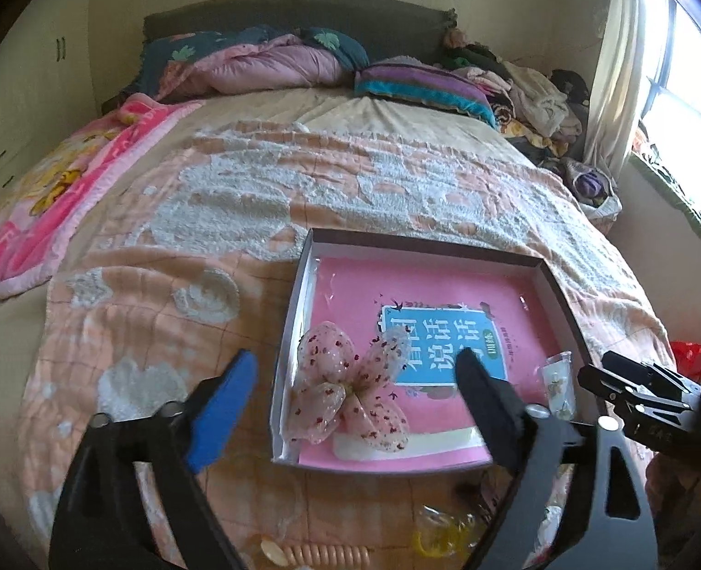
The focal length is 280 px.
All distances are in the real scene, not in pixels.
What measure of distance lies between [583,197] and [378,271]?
4.855ft

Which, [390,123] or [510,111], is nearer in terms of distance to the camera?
[390,123]

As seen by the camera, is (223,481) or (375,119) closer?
(223,481)

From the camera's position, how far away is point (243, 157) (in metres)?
0.458

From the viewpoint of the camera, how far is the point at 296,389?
193 millimetres

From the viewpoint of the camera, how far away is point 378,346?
21.2 cm

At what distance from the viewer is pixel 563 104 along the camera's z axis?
1120mm

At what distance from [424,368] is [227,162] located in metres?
0.462

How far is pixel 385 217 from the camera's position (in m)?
0.366

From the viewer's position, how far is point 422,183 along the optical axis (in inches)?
18.56

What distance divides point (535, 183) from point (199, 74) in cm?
119.7

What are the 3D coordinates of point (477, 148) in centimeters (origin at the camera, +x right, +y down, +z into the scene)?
(35.9, -38.4, 67.5)

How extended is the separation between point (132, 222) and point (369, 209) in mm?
357

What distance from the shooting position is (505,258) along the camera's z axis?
0.315m

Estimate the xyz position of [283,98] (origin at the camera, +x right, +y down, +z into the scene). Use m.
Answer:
(-0.245, -0.669, 0.839)

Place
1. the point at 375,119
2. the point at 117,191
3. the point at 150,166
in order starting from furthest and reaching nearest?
the point at 375,119 → the point at 150,166 → the point at 117,191

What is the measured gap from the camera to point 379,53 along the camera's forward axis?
4.390 ft
